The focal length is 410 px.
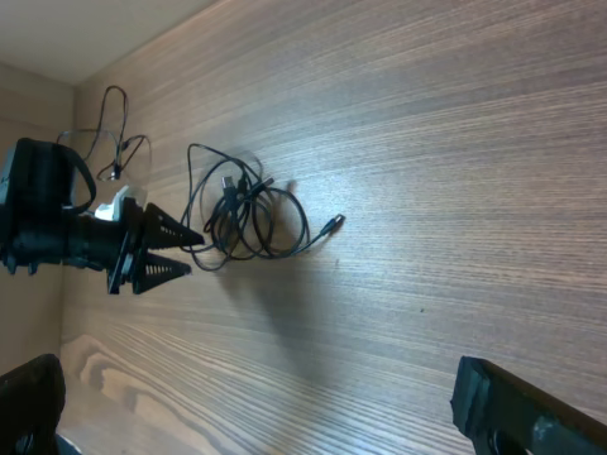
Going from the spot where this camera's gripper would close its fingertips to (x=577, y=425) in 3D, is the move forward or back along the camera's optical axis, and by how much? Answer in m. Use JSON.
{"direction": "back", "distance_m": 0.026}

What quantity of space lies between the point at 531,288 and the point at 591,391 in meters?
0.077

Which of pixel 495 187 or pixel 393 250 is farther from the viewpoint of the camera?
pixel 393 250

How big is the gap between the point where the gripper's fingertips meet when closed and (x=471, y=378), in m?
0.046

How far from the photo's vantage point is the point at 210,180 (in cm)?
57.8

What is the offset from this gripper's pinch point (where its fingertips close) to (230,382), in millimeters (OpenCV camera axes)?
(-87, 168, 435)

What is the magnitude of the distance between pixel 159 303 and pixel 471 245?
0.477 m

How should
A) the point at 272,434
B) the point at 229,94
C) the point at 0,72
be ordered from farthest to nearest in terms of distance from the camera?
1. the point at 0,72
2. the point at 229,94
3. the point at 272,434

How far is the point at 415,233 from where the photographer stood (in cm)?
39.1

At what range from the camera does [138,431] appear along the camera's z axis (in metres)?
0.657

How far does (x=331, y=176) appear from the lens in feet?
1.483

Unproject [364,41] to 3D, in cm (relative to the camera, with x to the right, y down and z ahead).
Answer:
(6.3, -19.6, 43.6)

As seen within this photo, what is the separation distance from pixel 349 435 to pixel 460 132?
311 mm

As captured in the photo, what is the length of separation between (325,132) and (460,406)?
0.390 metres

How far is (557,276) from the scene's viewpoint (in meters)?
0.323

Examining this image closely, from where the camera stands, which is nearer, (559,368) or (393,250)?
(559,368)

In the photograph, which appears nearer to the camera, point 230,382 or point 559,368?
point 559,368

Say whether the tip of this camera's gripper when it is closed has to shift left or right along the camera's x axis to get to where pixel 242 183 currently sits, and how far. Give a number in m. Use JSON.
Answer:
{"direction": "left", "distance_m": 0.072}

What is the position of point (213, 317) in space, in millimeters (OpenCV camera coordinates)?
(-126, 125, 559)

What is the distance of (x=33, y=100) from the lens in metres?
0.828

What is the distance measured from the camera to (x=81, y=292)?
82.1cm

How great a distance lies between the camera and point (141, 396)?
25.90 inches

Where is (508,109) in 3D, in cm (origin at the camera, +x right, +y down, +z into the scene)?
(16.7, -9.7, 35.0)

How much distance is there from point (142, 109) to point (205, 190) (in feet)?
0.813

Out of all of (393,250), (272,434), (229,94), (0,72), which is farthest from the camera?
(0,72)

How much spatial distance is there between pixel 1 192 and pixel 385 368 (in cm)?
41.1

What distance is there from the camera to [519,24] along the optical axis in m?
0.348
